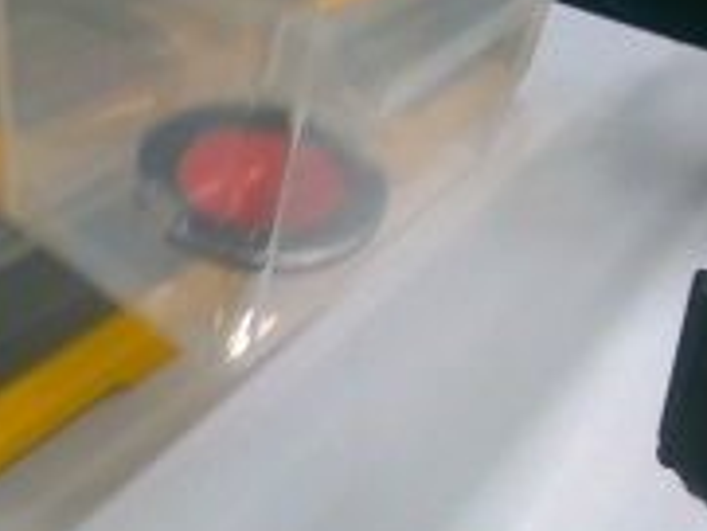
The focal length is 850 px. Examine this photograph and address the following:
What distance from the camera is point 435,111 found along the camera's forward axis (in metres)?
0.195

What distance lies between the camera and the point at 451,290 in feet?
1.256

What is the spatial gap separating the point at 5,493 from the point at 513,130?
338mm

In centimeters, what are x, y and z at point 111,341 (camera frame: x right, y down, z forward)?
(-8.6, 2.7, 29.2)

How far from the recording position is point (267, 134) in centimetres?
14.3

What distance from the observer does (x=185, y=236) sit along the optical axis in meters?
0.162

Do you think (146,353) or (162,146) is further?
(146,353)

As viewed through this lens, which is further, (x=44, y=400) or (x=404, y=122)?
(x=44, y=400)

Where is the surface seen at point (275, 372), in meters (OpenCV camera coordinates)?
(-0.031, 0.041, 0.327)

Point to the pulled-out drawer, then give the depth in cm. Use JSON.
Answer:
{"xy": [263, 68], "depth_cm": 13.5}

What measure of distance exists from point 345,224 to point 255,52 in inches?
2.18

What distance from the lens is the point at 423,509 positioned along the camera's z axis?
296mm

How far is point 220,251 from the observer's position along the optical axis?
0.524 ft

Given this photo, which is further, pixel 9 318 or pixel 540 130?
pixel 540 130

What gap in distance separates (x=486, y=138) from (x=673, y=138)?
312 millimetres

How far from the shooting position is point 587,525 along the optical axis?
1.000 feet

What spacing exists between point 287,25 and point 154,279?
6.5cm

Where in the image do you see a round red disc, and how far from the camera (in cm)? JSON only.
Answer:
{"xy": [255, 189], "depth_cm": 15.0}

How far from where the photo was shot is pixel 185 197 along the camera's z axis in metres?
0.158
